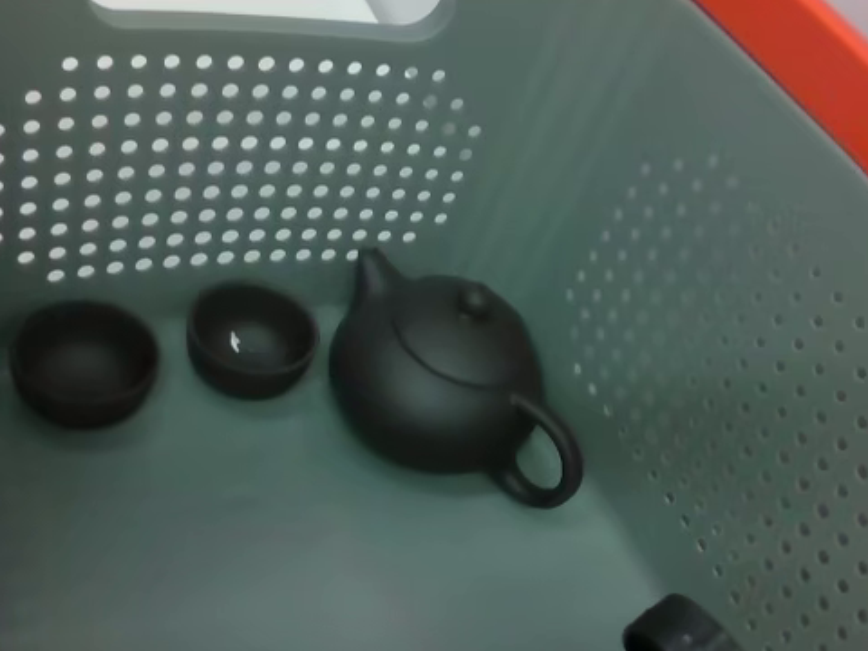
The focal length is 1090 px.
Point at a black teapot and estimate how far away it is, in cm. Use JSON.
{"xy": [427, 375], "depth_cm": 38.4}
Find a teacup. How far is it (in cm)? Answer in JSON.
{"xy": [252, 348], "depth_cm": 40.1}
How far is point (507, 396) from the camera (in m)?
0.393
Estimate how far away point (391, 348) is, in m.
0.389
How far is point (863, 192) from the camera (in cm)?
30.8
